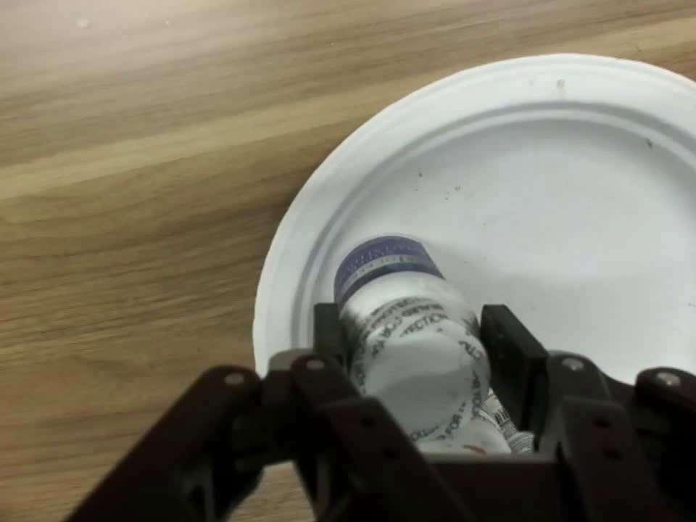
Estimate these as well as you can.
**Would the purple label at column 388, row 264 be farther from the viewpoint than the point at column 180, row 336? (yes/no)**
No.

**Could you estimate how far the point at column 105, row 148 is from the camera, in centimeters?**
~20.7 cm.

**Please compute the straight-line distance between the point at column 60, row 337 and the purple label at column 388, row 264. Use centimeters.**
~15.6 cm.

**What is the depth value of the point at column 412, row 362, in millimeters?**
~147 mm.

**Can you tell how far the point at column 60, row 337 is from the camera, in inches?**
~9.2 in.

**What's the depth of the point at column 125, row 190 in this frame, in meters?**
~0.213 m.

